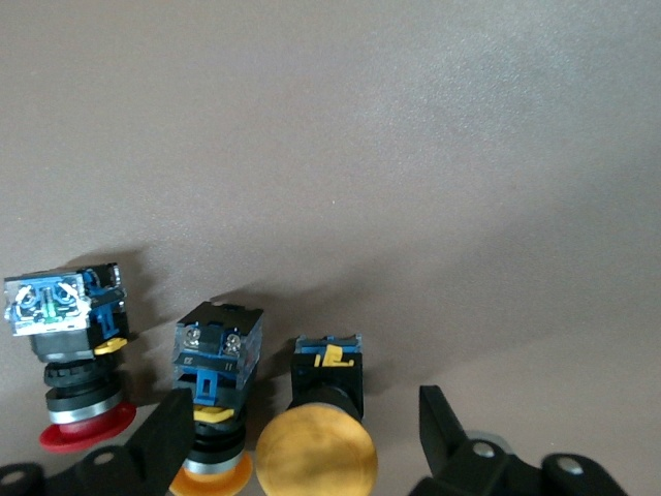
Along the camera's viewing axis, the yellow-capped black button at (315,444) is 12 cm out.
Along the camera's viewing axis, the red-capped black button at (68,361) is 17 cm out.
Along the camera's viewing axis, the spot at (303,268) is 19 cm out.
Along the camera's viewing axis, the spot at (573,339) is 19 cm out.
